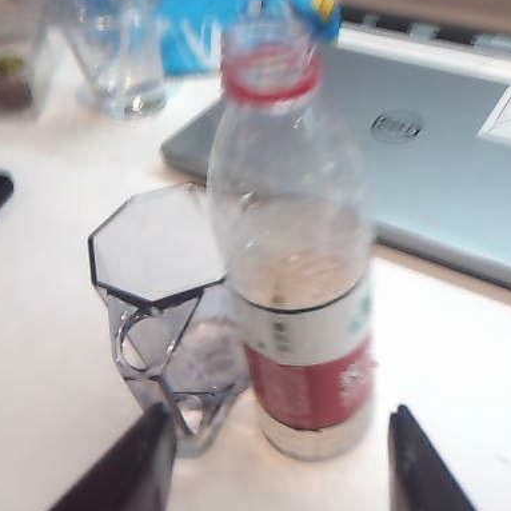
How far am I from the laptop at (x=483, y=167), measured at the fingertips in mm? 384 mm
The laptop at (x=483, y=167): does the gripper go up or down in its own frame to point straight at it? down
